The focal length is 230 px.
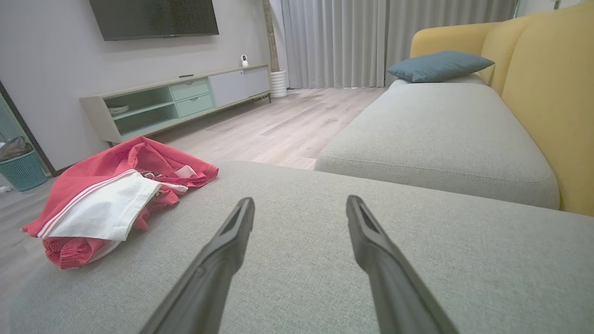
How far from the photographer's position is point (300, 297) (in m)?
0.234

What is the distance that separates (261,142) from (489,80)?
1.576 m

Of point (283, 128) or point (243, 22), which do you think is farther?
point (243, 22)

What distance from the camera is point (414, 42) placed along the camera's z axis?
232.5 centimetres

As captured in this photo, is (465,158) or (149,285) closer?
(149,285)

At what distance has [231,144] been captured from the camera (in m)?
1.863

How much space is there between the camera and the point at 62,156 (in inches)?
67.51

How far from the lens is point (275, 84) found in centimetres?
334.6

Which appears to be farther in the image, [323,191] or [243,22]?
[243,22]

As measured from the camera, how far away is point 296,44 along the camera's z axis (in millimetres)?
3766

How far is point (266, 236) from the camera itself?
0.318 meters

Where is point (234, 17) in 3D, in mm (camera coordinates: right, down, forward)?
(-789, -2124, 2828)

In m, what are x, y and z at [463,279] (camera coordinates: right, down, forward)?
(0.167, 0.094, 0.225)

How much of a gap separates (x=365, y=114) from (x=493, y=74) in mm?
1046

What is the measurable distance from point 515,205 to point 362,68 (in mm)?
3651

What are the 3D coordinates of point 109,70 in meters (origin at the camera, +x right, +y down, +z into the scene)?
(-1.582, -0.976, 1.864)

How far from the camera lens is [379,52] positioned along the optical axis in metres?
3.224

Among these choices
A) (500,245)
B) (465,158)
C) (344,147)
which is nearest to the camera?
(500,245)

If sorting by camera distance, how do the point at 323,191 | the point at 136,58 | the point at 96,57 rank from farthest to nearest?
the point at 136,58 → the point at 96,57 → the point at 323,191

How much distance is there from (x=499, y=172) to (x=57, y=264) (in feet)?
2.633

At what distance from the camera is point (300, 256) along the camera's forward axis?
0.913ft

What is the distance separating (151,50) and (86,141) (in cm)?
102.6

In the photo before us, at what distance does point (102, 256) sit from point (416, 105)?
1.030 meters
